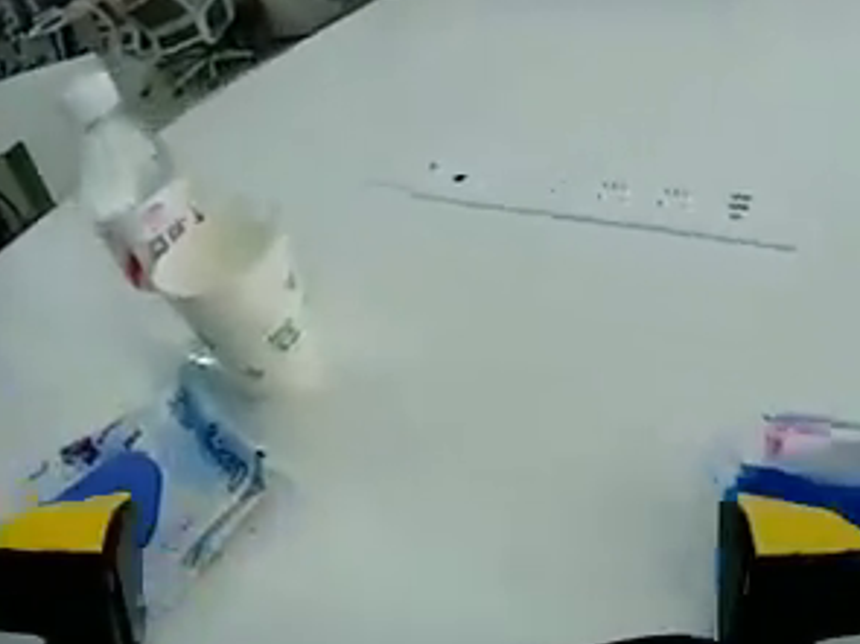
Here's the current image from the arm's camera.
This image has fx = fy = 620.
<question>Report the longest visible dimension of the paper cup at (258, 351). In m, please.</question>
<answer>About 0.107 meters</answer>
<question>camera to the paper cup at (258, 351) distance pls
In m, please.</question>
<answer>About 0.300 meters</answer>
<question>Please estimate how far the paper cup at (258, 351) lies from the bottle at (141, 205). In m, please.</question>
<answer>About 0.098 meters</answer>
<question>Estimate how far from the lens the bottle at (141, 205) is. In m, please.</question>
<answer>About 0.300 meters</answer>
